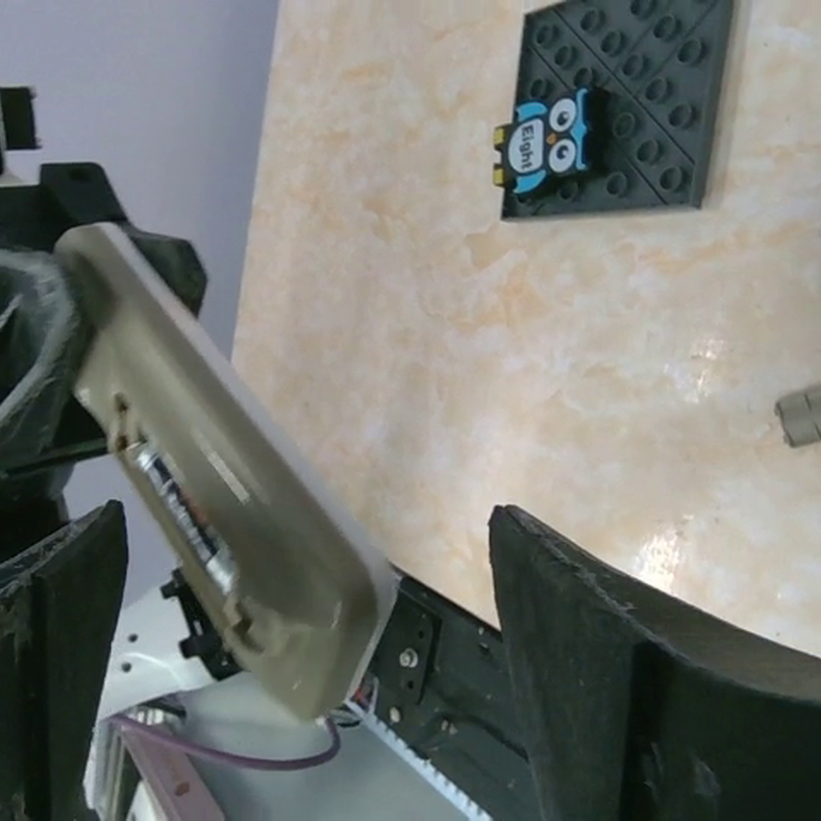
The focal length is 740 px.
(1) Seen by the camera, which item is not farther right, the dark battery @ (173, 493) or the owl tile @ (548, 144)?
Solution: the dark battery
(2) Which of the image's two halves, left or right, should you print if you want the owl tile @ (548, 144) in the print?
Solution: right
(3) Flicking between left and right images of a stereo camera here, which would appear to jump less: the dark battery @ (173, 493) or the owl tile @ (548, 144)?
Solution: the owl tile
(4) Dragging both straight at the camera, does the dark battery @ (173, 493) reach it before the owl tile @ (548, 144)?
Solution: yes
